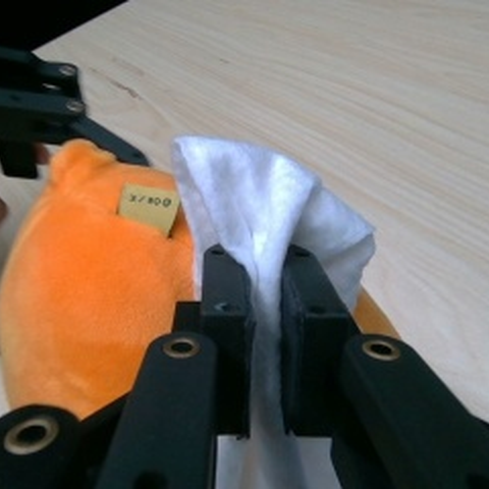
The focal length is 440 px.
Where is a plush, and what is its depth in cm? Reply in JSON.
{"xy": [86, 296], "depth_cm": 11.4}
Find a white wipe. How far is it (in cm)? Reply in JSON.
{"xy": [259, 204], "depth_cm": 11.1}
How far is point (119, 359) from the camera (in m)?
0.10
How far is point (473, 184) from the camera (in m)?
0.25
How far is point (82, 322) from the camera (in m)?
0.11
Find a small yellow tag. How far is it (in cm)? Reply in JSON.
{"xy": [149, 212], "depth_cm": 13.3}
